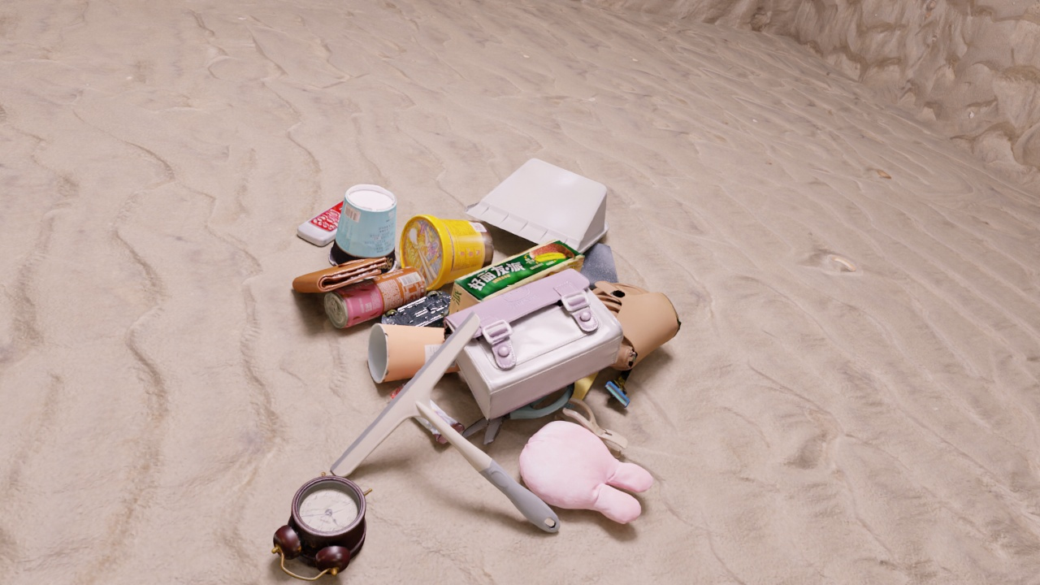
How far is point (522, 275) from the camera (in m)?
1.093
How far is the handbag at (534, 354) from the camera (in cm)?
97.3
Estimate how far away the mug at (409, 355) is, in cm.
100.8
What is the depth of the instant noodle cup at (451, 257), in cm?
119.1
